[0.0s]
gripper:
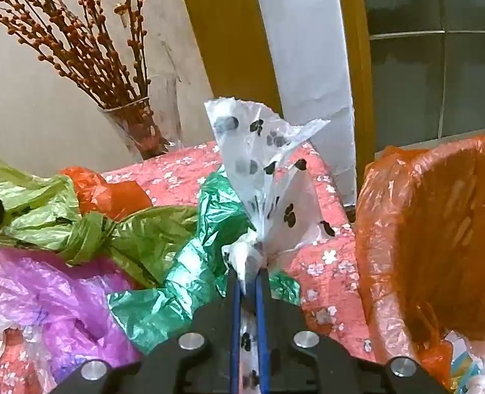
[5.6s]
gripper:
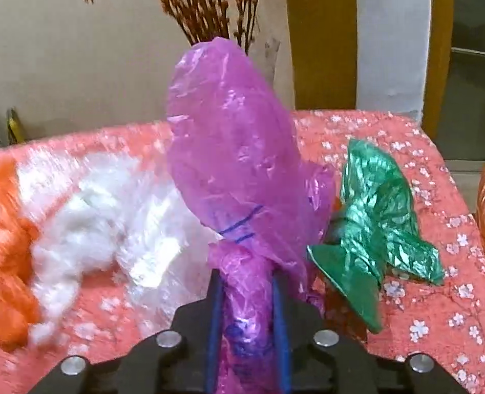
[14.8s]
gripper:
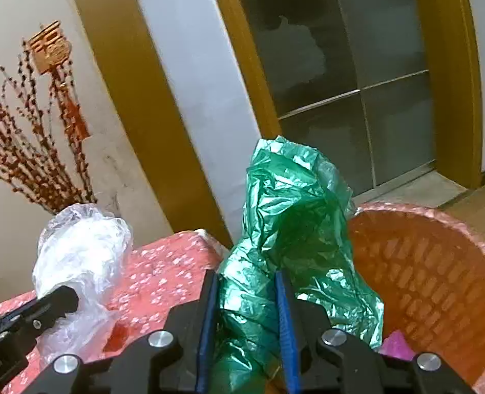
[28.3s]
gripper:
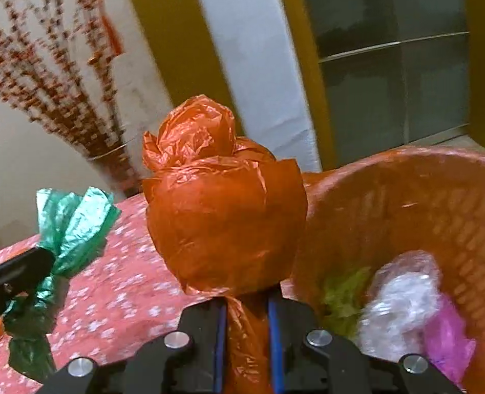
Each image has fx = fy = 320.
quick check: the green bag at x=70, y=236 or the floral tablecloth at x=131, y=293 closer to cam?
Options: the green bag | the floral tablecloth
the green bag
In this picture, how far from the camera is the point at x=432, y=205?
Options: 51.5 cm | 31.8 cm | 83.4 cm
31.8 cm
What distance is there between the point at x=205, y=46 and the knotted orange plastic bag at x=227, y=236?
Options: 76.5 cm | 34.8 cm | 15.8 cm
76.5 cm
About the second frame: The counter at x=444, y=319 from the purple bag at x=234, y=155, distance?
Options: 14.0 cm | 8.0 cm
14.0 cm
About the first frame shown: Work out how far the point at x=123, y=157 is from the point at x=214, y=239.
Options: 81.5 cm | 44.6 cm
81.5 cm
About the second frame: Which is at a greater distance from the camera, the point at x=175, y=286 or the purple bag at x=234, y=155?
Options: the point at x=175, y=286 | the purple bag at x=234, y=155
the point at x=175, y=286
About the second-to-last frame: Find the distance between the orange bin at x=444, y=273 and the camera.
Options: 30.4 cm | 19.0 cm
30.4 cm
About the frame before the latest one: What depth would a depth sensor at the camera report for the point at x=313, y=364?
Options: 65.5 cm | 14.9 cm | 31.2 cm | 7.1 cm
7.1 cm
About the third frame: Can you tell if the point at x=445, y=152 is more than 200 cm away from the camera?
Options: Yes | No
No
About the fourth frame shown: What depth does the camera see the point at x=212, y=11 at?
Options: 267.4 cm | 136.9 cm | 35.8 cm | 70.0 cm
70.0 cm
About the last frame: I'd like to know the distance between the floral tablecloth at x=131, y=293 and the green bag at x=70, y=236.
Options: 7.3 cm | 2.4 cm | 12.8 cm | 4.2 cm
12.8 cm
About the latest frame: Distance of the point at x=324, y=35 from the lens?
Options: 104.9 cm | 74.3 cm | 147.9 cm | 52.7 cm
104.9 cm
